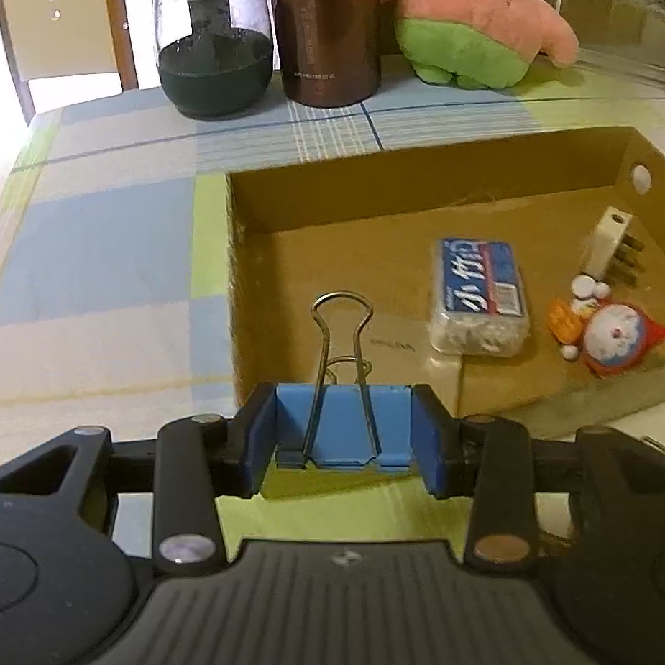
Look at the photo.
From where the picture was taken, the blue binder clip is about 142 mm away.
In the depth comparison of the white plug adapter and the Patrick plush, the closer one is the white plug adapter.
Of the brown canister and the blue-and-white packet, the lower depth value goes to the blue-and-white packet.
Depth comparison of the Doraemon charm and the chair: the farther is the chair.
